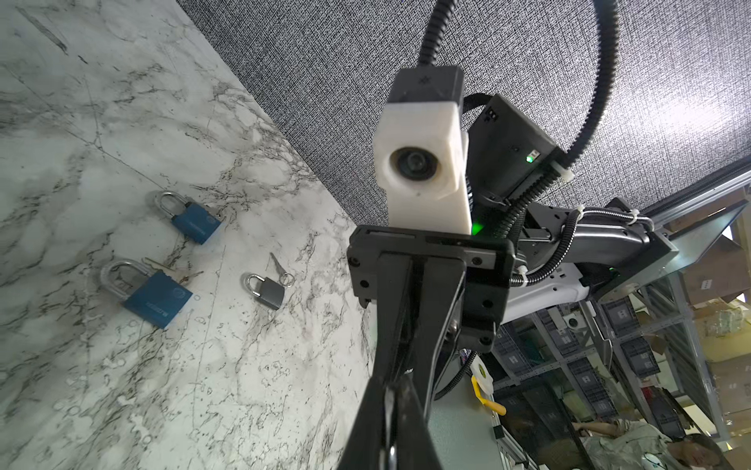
The width across the smaller blue padlock seen at (194, 222) works out to 3.1 cm.
Of the black padlock seen at (270, 296) and the key seen at (285, 276), nearest the camera position is the black padlock.
